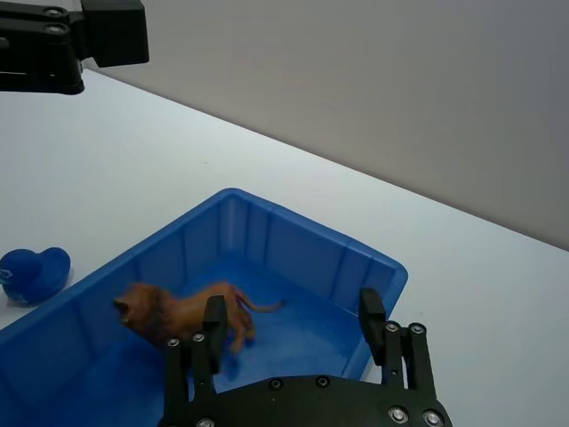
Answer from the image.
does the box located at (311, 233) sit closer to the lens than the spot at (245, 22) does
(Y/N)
Y
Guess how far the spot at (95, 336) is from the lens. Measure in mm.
245 mm
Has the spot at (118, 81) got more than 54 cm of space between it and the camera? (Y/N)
Y
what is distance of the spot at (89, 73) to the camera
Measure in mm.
727 mm
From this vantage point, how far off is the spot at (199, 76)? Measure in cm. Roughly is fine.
63 cm
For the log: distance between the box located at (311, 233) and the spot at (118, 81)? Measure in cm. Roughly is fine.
62 cm
